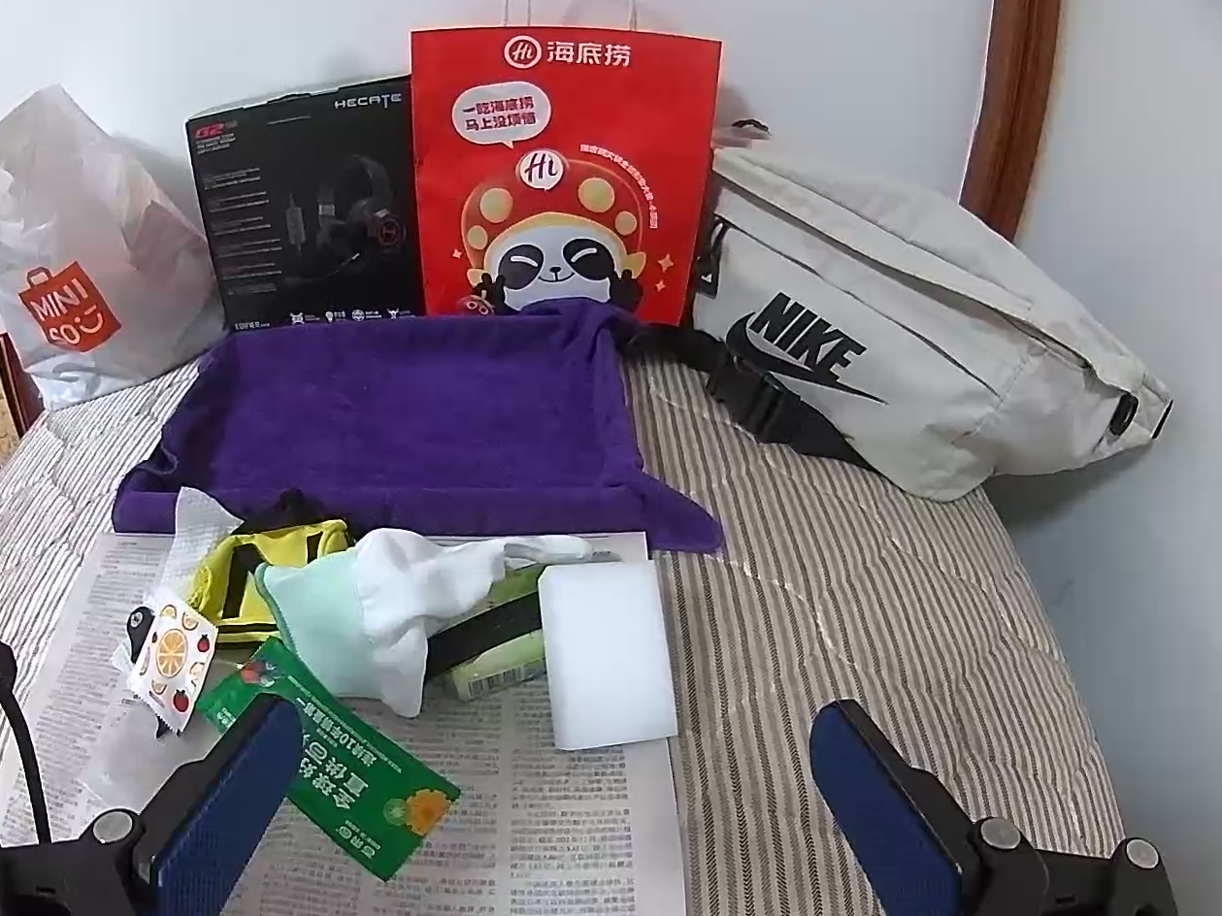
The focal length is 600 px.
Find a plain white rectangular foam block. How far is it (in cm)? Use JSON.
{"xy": [601, 612], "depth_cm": 26.0}
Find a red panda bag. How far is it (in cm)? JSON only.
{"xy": [563, 147], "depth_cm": 38.9}
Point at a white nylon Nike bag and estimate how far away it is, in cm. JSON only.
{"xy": [951, 362], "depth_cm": 31.4}
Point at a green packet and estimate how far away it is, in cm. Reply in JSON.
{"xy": [358, 787], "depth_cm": 23.8}
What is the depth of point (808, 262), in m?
0.375
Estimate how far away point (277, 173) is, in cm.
39.9
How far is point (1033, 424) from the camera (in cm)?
29.4
